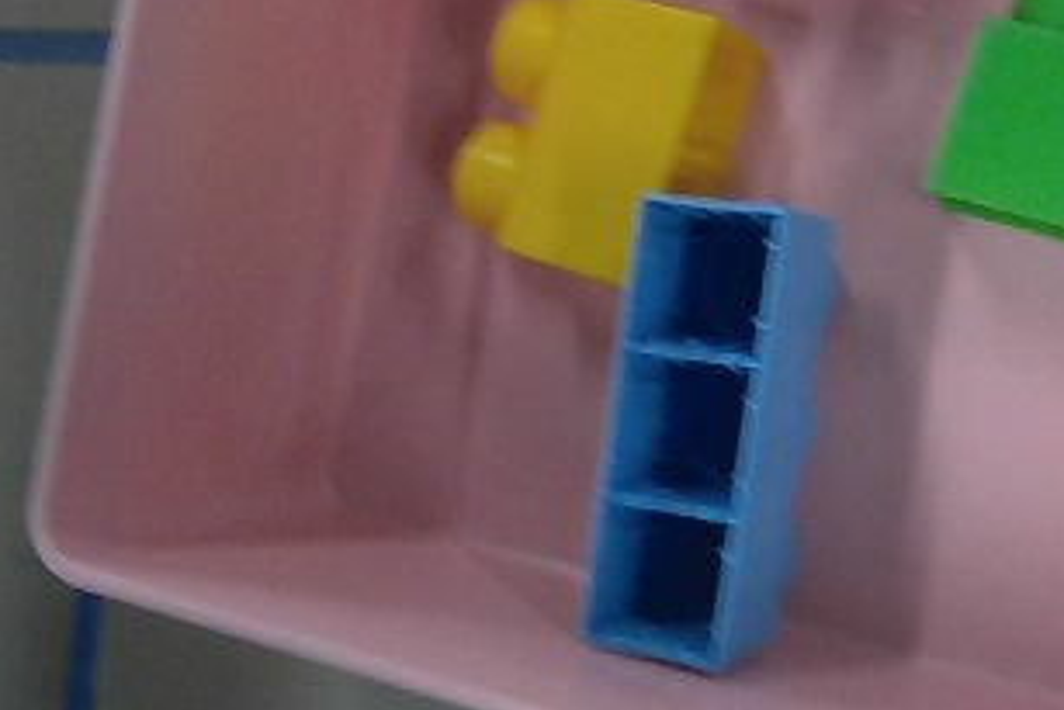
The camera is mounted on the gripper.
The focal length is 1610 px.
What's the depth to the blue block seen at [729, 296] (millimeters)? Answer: approximately 357 millimeters
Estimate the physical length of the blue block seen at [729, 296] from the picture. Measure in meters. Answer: approximately 0.097 meters
